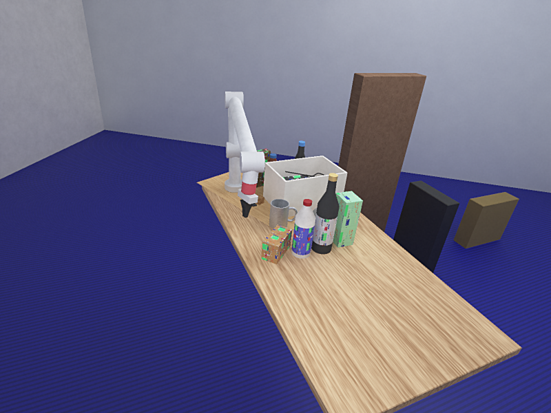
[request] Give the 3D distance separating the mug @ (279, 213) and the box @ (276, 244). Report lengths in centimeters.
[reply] 20
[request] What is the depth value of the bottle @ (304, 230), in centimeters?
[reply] 120
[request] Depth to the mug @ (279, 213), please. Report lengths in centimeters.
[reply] 137
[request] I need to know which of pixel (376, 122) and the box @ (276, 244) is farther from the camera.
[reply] pixel (376, 122)
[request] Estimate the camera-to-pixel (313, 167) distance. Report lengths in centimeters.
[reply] 167
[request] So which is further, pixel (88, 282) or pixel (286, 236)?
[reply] pixel (88, 282)
